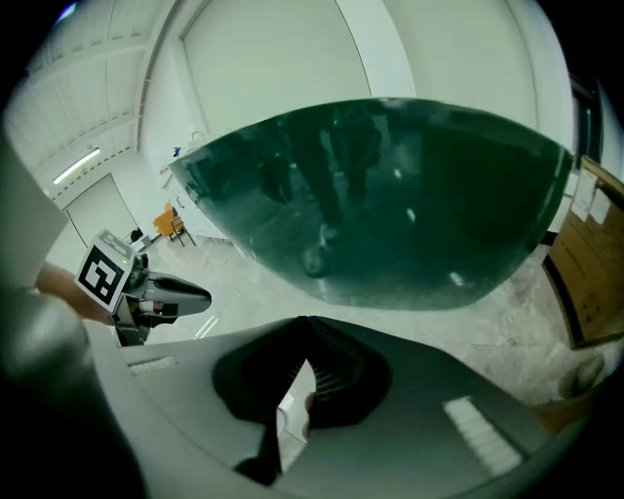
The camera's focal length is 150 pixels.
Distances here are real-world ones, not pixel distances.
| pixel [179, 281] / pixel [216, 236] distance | 96 cm |
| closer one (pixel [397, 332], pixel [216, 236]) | pixel [397, 332] |
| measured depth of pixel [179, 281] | 20 cm |
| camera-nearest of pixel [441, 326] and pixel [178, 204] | pixel [441, 326] |
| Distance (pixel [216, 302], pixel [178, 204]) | 101 cm |
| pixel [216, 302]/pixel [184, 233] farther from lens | pixel [184, 233] |
